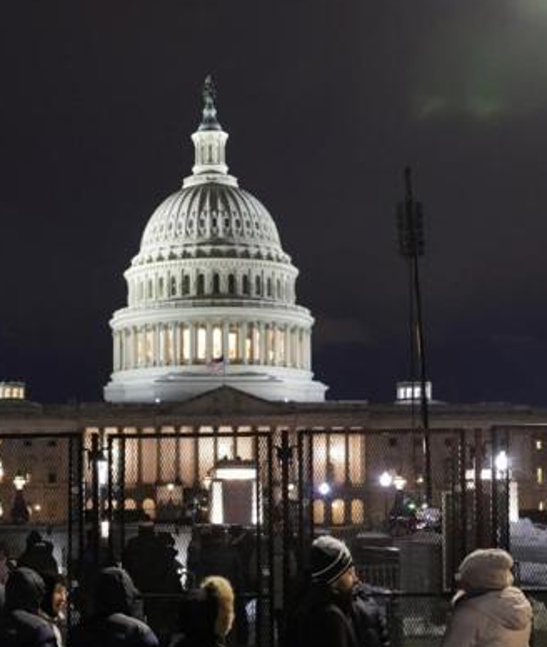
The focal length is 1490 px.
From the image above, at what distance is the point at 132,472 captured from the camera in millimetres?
63228

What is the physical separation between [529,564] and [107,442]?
51.0 feet

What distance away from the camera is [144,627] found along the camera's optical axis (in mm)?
8098

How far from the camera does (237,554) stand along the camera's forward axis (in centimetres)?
1868

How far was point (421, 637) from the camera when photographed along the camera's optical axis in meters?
19.8

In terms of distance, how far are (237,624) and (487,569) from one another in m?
8.29

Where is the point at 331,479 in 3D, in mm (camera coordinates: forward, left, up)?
(13889, -536, -1453)

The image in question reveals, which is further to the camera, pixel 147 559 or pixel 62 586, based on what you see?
pixel 147 559

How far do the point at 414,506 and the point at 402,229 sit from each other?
10736mm

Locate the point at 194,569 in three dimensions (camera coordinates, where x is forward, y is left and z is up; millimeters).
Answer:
(19657, 1049, -3266)

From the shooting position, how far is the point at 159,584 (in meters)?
16.3

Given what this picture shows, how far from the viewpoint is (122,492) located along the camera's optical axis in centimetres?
1336

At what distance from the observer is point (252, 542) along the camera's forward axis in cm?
1963

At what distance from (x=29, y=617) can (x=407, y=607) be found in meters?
14.8

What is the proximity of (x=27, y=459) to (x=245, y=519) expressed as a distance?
16905 millimetres

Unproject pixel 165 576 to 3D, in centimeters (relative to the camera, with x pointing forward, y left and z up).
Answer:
(1627, 118, -278)

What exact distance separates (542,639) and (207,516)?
1693cm

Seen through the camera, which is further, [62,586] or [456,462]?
[456,462]

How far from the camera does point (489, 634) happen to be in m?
7.79

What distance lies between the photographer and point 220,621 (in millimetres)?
8145
